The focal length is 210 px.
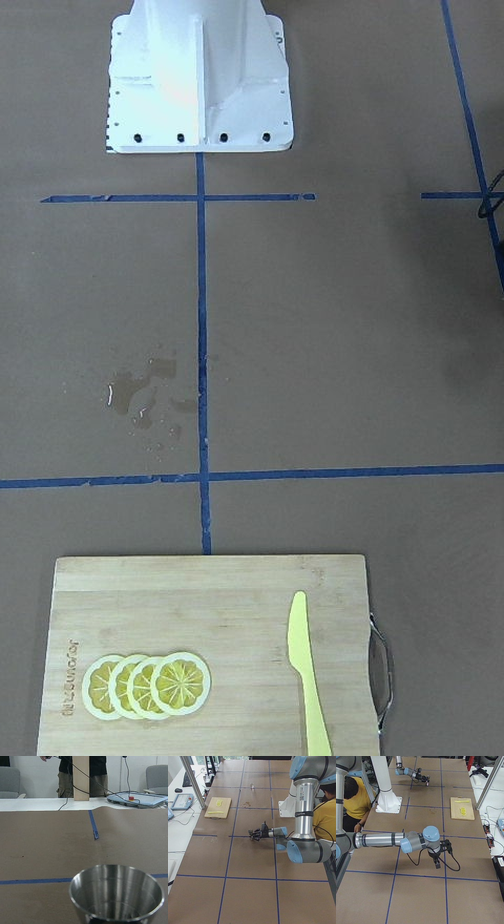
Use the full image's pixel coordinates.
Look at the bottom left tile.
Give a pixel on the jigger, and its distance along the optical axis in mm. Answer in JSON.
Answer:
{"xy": [115, 900], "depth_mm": 139}

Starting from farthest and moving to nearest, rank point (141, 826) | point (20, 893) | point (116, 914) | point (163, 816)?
point (163, 816) → point (141, 826) → point (20, 893) → point (116, 914)

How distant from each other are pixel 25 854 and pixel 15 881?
0.09m

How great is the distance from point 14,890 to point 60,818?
0.34 m

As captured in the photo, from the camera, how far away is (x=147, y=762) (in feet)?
8.11

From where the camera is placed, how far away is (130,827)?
0.54 meters

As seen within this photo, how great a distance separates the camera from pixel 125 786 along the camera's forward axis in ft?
8.40

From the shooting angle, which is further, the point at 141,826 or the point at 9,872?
the point at 141,826

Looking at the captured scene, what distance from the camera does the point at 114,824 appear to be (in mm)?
560

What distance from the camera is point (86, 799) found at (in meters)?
1.28

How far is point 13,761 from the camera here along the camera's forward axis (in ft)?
7.77

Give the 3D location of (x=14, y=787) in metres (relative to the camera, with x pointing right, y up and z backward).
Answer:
(-0.708, 0.536, -2.200)

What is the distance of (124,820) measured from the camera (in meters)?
0.59

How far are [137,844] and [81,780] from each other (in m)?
0.88

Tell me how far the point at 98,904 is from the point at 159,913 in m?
0.15

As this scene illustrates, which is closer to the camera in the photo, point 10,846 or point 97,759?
point 10,846

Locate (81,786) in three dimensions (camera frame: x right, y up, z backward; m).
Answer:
(-0.013, 0.316, -1.251)

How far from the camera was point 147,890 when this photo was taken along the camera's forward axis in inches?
4.93
